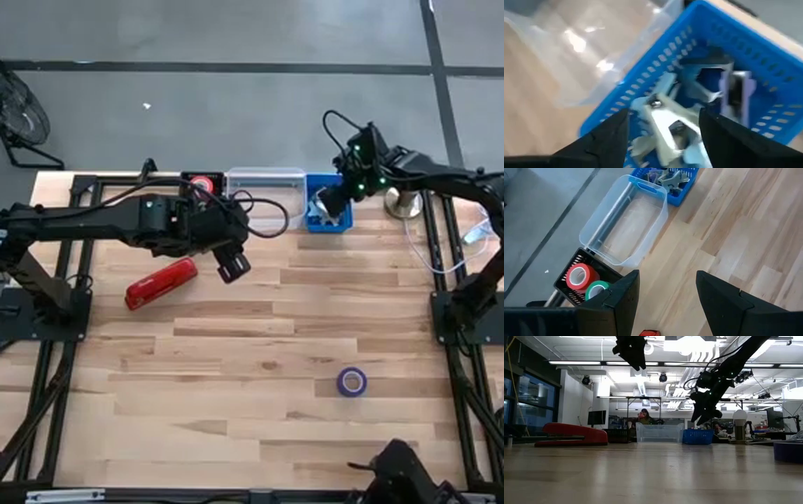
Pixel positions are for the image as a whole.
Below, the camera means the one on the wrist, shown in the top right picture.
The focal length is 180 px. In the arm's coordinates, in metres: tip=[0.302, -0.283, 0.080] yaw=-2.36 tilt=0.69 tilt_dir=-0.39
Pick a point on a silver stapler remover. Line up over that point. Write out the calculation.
Silver stapler remover: pixel (664, 122)
Going straight down, the gripper lands at: (679, 119)
Offset right in the image ≈ -0.011 m
Offset up in the image ≈ -0.003 m
Image right, in the arm's axes = (cos(yaw), sin(yaw)) = (cos(-2.36), sin(-2.36)) = (-0.710, -0.704)
Image up, in the arm's axes = (-sin(yaw), cos(yaw)) = (0.704, -0.710)
Move = offset right * image right + offset up * image up = -0.011 * (-0.710, -0.704) + (-0.003) * (0.704, -0.710) = (0.006, 0.010) m
Target = tip + move = (0.302, -0.283) + (0.006, 0.010) = (0.308, -0.273) m
Distance to move = sqrt(0.006^2 + 0.010^2) = 0.012 m
Lined up before moving (within 0.02 m)? 0.012 < 0.02, so yes
